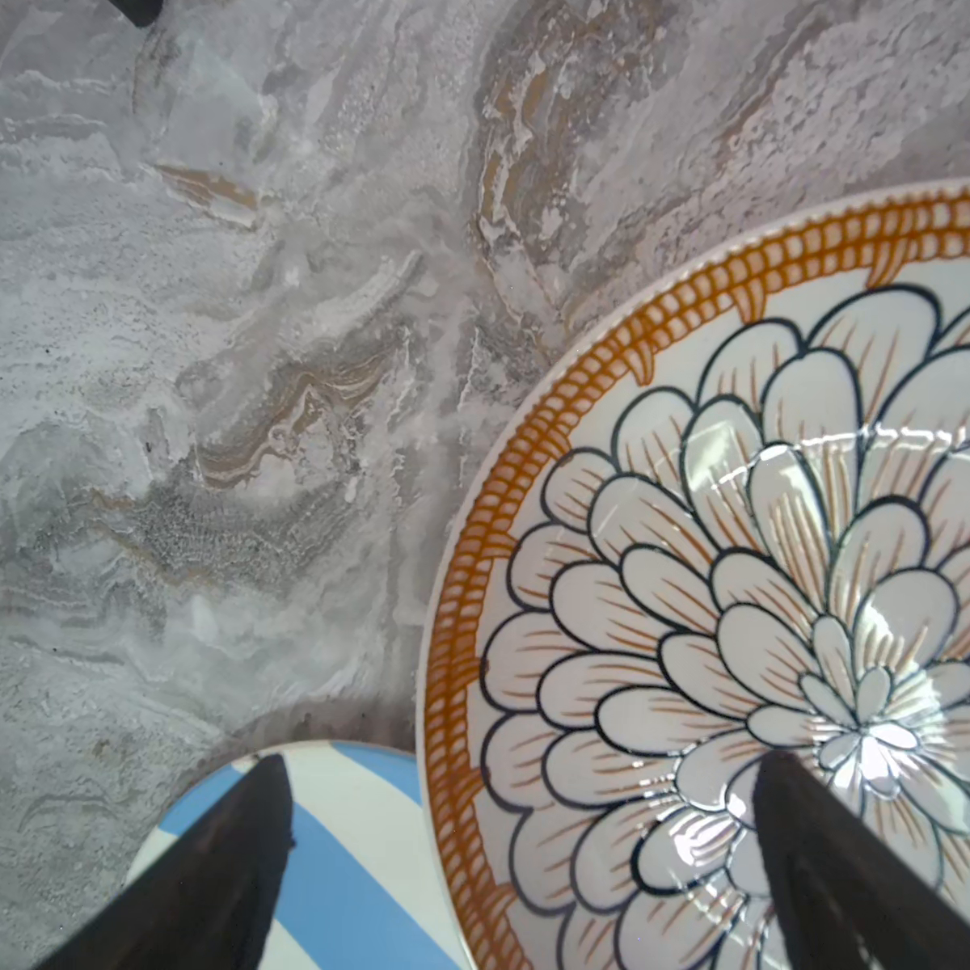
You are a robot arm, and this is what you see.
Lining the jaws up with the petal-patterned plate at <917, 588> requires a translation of 0.098 m to the right and 0.005 m up.
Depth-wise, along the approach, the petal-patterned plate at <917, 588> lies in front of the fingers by 0.044 m.
